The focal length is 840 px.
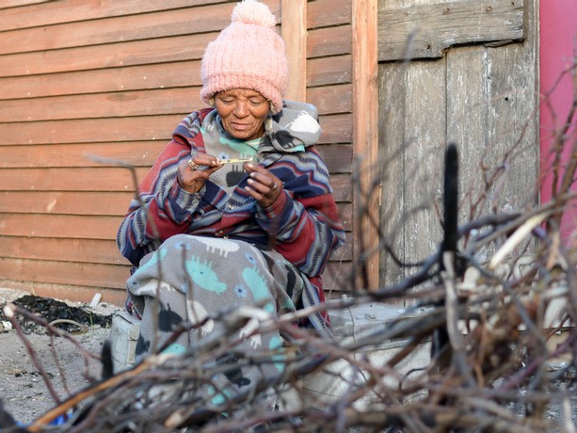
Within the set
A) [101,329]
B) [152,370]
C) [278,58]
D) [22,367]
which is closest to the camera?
[152,370]

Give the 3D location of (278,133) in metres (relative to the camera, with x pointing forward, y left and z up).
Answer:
(3.10, 0.04, 0.31)

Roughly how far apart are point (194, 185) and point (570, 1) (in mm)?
2244

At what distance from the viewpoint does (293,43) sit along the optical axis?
457 cm

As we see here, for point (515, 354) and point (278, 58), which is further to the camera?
point (278, 58)

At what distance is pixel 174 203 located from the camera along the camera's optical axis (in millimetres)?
2891

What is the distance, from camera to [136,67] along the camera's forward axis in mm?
5437

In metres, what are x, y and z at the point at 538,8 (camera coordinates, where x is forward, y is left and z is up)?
(4.06, -1.20, 1.00)

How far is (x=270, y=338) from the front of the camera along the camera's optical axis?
2.63m

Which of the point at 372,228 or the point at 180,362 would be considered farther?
the point at 372,228

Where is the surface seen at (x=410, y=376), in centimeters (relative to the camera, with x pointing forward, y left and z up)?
(288, -42, -55)

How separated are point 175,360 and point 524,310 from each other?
540 mm

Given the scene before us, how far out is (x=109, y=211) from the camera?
5627mm

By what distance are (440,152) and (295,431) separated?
3.43 meters

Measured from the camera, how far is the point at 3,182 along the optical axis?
20.7 feet

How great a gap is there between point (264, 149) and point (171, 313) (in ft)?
2.71

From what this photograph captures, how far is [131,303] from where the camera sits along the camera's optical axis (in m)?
3.12

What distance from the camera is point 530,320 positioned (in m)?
1.19

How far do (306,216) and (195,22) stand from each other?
8.44 feet

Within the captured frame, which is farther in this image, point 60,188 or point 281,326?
point 60,188

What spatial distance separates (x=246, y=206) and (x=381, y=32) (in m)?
1.82

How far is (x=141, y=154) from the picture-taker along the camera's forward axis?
5410 mm

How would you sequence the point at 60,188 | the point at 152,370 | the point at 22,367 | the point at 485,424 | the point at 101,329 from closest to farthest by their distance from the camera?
the point at 485,424 → the point at 152,370 → the point at 22,367 → the point at 101,329 → the point at 60,188
